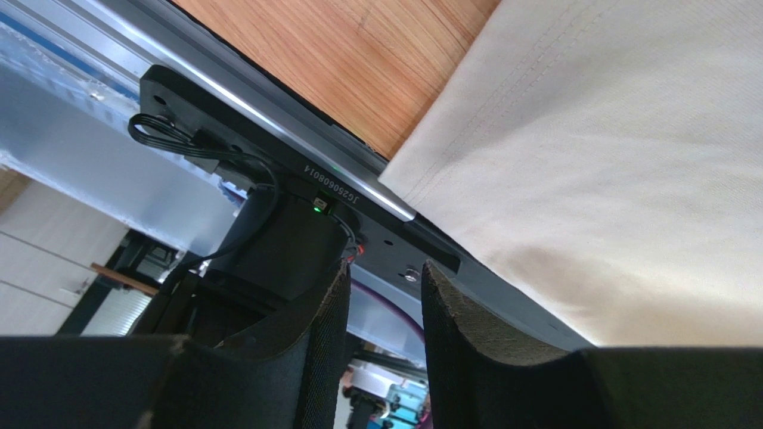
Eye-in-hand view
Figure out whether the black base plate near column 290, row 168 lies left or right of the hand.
left

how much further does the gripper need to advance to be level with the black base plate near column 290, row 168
roughly 67 mm

